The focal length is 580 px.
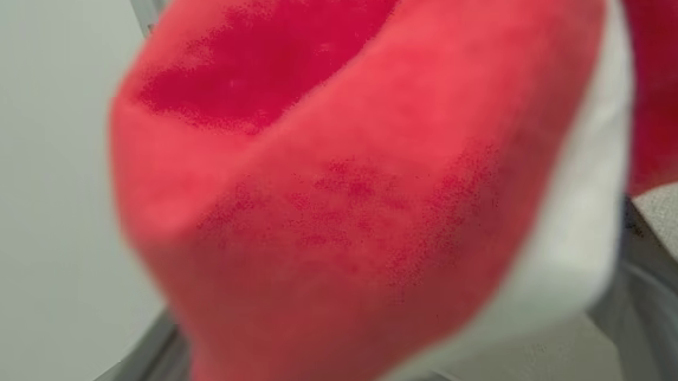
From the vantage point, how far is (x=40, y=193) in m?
0.787

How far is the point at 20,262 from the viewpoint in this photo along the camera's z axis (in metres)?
0.790

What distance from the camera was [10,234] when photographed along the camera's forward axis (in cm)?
77.3

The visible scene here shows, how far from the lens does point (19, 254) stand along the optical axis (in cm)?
78.6

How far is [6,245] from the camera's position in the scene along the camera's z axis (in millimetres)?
775

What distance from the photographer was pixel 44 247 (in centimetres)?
80.4

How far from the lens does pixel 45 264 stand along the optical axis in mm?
811

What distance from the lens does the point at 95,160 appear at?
81.9 centimetres

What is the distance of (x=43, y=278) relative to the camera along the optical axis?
811 mm
